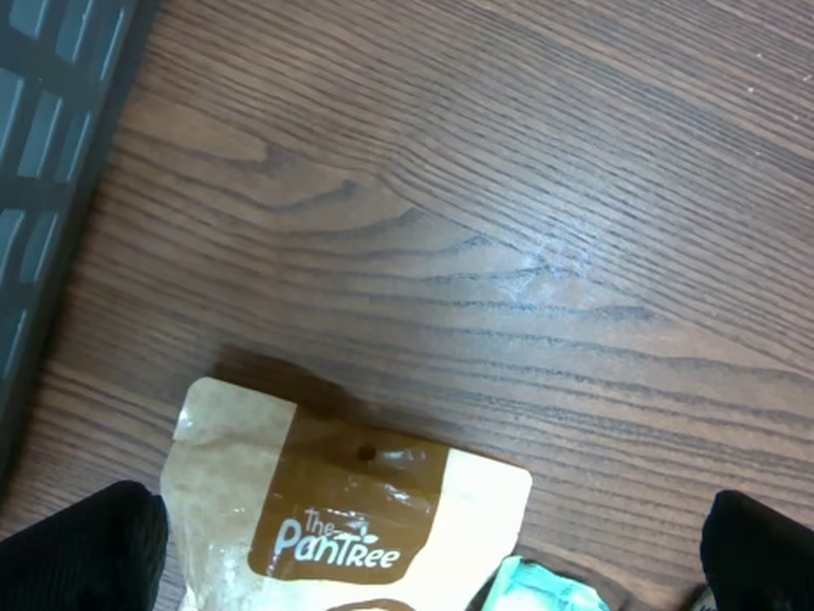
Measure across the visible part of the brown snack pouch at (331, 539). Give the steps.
True size ≈ 14.2 cm
Opposite edges: (161, 491), (482, 583)
Apparent size = √((482 − 161)² + (583 − 491)²) = 334 px
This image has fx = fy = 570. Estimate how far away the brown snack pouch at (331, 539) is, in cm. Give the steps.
Depth = focal length × true size / apparent size = 570 × 14.2 / 334 = 24.2 cm
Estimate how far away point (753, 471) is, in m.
0.272
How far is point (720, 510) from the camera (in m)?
0.091
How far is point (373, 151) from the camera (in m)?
0.245
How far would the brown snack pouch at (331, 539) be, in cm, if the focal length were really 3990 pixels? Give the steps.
Depth = focal length × true size / apparent size = 3990 × 14.2 / 334 = 169.6 cm
